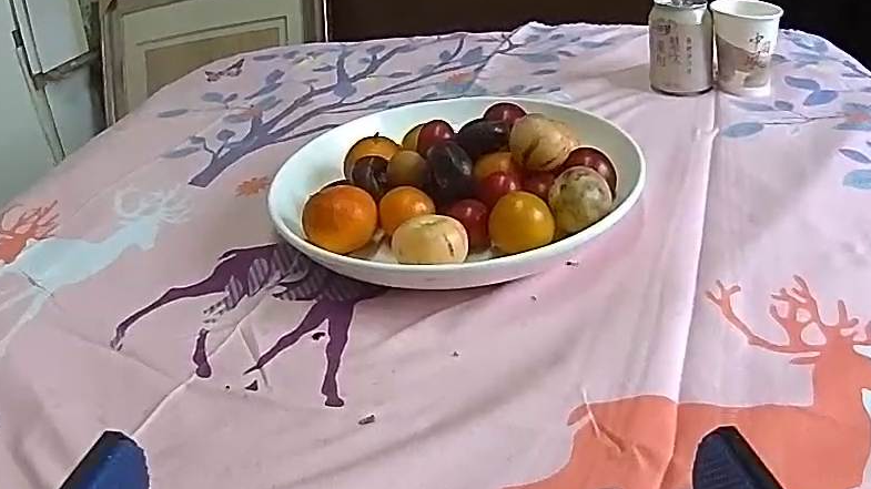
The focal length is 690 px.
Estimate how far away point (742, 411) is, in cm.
27.9
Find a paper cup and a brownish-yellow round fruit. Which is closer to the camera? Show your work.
Paper cup: pixel (748, 27), depth ≈ 56.4 cm
Brownish-yellow round fruit: pixel (335, 216), depth ≈ 41.1 cm
Depths: 41.1 < 56.4
Closer: brownish-yellow round fruit
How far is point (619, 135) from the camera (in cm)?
48.1
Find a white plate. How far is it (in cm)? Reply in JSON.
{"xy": [316, 162], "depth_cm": 52.5}
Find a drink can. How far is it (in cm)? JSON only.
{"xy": [680, 27], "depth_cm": 59.6}
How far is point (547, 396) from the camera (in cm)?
31.1
